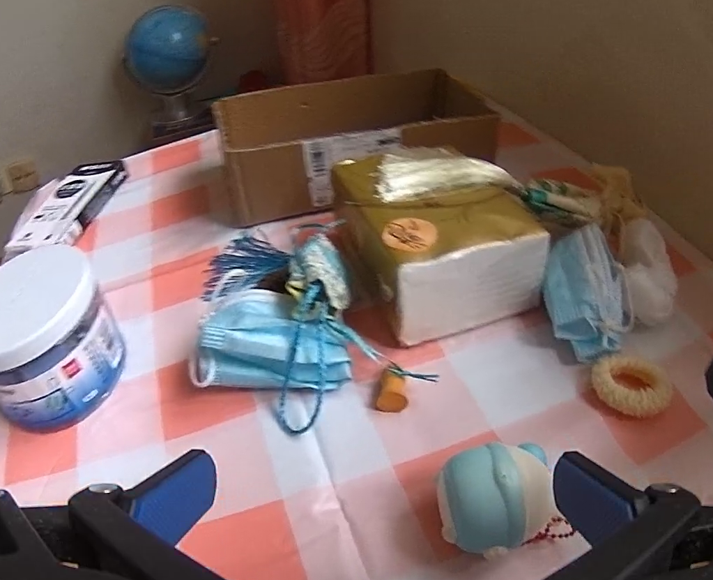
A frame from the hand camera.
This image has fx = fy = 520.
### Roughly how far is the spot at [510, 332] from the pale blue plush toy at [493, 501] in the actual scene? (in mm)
About 143 mm, straight-line.

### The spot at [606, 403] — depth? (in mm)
Roughly 248 mm from the viewpoint.

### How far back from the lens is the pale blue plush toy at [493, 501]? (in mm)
Looks like 178 mm.

